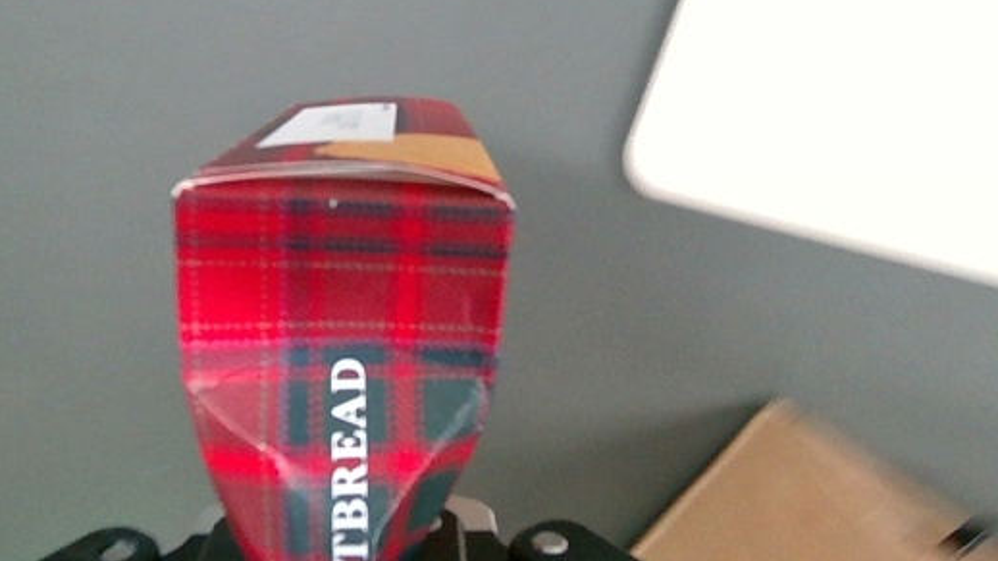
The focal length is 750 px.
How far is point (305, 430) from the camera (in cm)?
8.0
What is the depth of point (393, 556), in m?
0.083
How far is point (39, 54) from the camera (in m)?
0.485
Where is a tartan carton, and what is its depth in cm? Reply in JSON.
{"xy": [345, 240], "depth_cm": 8.0}
